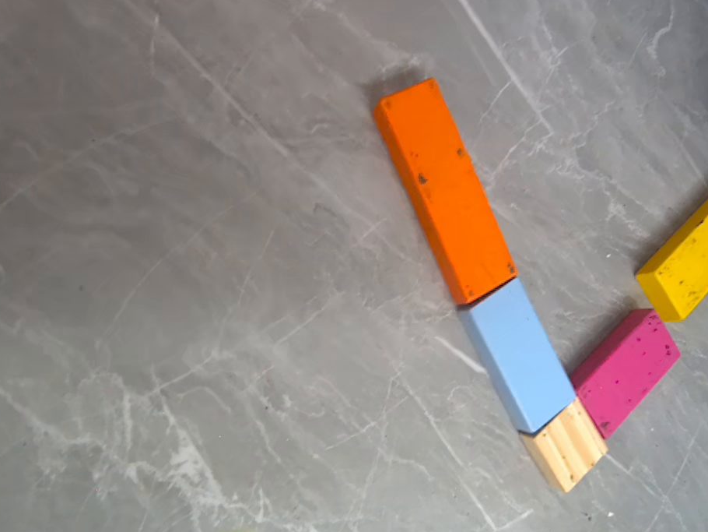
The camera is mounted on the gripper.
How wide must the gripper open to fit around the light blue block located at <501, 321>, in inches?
1.2 inches.
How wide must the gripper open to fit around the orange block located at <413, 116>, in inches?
1.2 inches.
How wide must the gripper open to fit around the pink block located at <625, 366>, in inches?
1.3 inches.
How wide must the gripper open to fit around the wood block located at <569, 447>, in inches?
1.3 inches.
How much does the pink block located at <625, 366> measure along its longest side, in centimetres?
5.9 centimetres.
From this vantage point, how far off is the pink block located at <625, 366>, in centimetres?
25.2 centimetres.
